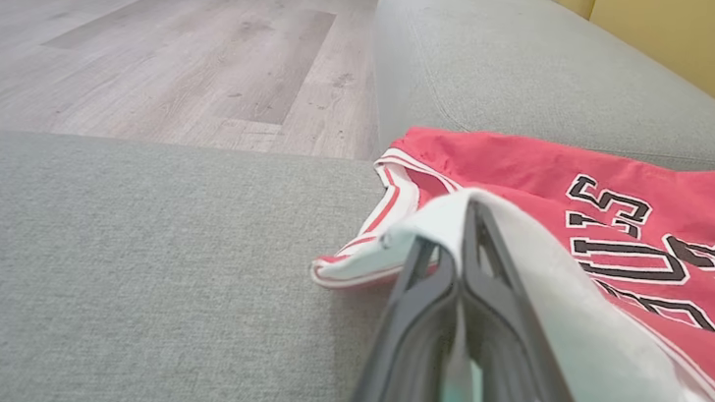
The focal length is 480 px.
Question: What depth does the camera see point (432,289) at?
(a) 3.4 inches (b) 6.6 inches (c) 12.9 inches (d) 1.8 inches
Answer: a

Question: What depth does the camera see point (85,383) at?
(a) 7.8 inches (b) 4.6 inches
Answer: a

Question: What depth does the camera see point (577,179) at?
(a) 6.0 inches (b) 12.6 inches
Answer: b

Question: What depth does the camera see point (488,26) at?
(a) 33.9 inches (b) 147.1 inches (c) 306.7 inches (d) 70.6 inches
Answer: a

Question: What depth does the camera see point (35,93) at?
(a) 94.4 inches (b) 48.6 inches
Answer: b

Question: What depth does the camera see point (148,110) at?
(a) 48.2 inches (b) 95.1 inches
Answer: a

